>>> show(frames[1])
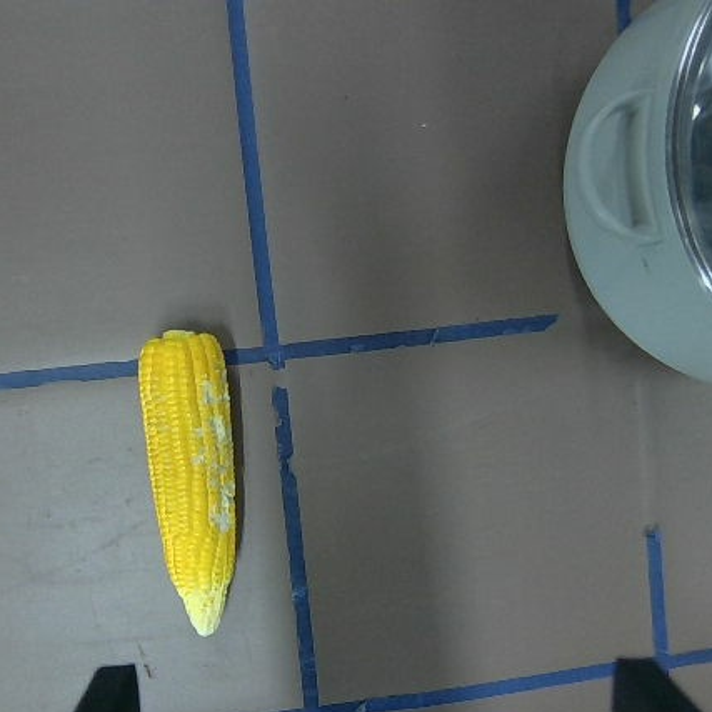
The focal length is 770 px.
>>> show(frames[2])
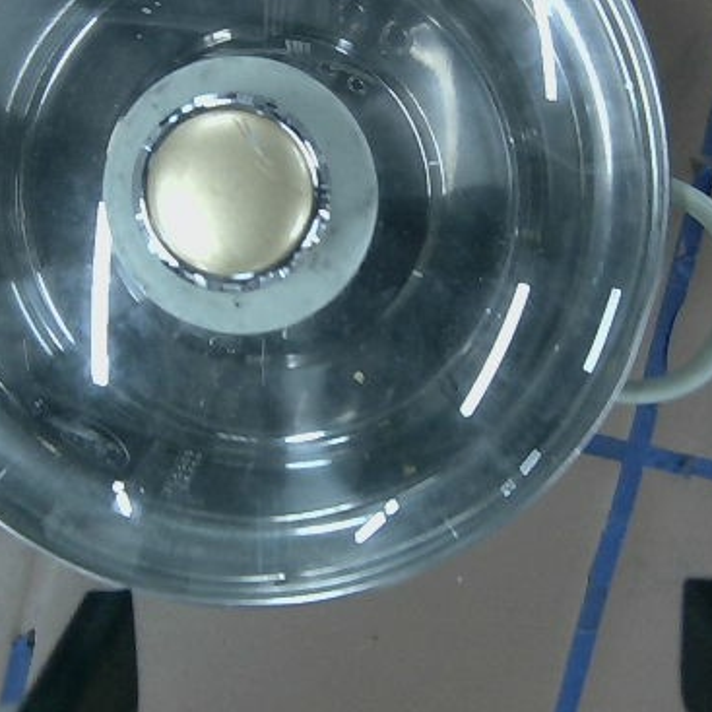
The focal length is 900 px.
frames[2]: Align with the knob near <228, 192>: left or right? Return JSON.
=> {"answer": "left"}
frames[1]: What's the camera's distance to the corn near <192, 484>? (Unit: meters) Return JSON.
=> {"answer_m": 0.453}
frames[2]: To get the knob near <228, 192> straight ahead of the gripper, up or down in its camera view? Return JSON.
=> {"answer": "up"}
